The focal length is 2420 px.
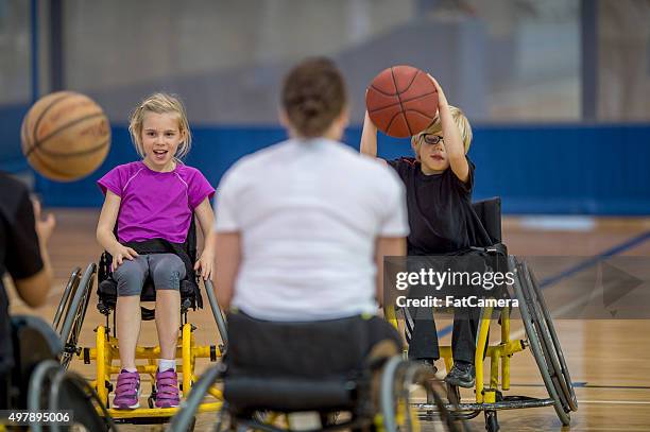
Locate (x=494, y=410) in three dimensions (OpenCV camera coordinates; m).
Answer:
(0.58, 0.66, 8.24)

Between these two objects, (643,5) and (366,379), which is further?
(643,5)

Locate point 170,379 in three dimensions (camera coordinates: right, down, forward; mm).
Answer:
(-515, 545, 8056)

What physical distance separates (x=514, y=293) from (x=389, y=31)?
16.6 meters

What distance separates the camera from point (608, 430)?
8433mm

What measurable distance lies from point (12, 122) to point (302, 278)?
18.3 metres

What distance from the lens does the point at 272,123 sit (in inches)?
962

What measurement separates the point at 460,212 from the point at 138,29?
16.9 meters

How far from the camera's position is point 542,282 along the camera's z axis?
15.2m

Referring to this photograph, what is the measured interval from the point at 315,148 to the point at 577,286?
9.29 metres

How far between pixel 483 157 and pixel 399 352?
646 inches

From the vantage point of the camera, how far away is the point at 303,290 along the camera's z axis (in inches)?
218

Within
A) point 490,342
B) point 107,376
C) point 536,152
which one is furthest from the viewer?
point 536,152

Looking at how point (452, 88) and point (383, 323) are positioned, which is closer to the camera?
point (383, 323)

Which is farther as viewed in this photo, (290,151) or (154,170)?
(154,170)

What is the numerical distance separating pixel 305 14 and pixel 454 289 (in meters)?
16.7

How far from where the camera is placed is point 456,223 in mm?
8685

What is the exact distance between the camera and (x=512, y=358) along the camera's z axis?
11.2 metres

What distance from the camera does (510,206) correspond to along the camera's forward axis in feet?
73.2

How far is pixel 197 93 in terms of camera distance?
2517 centimetres

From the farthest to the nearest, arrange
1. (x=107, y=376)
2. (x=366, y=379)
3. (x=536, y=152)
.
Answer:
1. (x=536, y=152)
2. (x=107, y=376)
3. (x=366, y=379)

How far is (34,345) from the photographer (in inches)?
233

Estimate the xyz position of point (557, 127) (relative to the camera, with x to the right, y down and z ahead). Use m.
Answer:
(2.10, -0.80, 21.92)
